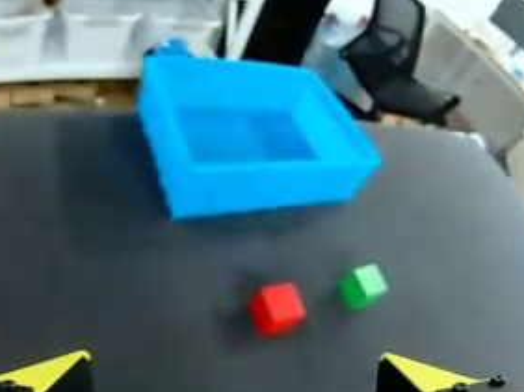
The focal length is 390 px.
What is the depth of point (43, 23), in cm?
114.7
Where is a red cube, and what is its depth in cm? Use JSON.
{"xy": [274, 309], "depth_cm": 29.9}
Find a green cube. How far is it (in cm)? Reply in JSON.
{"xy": [365, 285], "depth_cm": 34.6}
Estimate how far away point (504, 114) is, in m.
2.136
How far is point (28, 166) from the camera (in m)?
0.334
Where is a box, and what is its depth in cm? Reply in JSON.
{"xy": [262, 182], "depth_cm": 35.6}
